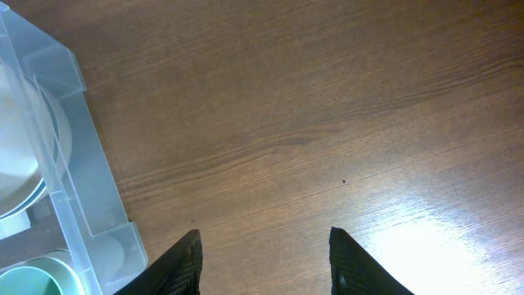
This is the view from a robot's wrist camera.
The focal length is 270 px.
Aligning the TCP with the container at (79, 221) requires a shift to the left.
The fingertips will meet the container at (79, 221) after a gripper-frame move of 18.4 cm to the left, 10.9 cm down and 13.8 cm forward.
